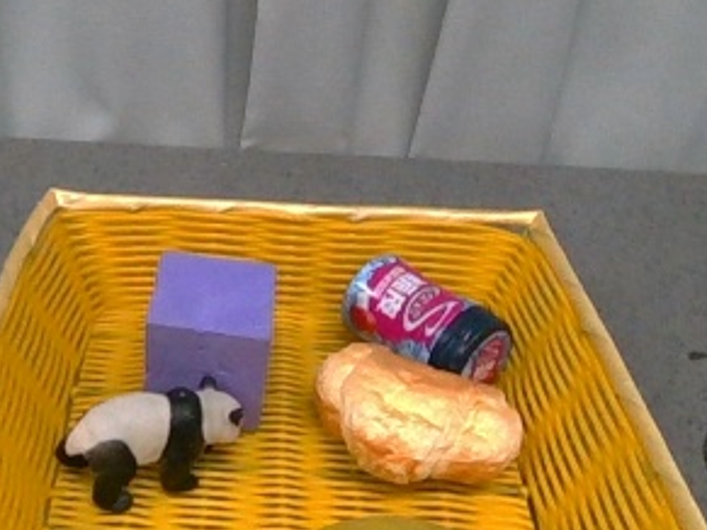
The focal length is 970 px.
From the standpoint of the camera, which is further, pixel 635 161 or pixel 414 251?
pixel 635 161

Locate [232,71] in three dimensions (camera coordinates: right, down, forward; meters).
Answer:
(-0.087, -0.139, 0.689)

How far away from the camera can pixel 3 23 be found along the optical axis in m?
0.65

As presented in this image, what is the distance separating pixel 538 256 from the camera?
0.54m

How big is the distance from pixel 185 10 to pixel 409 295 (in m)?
0.28

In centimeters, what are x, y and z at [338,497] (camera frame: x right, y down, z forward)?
(-0.8, 10.6, 44.9)

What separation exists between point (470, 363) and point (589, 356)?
2.12 inches

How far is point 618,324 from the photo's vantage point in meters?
0.60

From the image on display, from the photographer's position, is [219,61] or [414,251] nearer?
[414,251]

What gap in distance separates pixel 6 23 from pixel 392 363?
39.1 centimetres

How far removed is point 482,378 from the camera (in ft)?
1.62

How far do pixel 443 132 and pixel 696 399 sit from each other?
27.0 cm

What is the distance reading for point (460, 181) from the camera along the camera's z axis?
28.36 inches

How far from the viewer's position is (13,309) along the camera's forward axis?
1.439 ft

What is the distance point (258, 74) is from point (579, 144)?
0.821 feet

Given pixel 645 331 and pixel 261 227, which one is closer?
pixel 261 227

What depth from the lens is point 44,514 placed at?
1.352 ft

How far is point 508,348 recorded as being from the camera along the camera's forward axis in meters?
0.51

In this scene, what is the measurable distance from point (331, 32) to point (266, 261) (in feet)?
0.66

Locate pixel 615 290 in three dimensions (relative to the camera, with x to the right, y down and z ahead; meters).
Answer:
(0.160, 0.015, 0.633)

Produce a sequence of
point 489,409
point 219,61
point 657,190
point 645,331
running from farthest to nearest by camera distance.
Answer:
1. point 657,190
2. point 219,61
3. point 645,331
4. point 489,409

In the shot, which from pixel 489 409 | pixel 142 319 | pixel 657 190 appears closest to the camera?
pixel 489 409

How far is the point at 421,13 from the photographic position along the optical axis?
0.68 meters
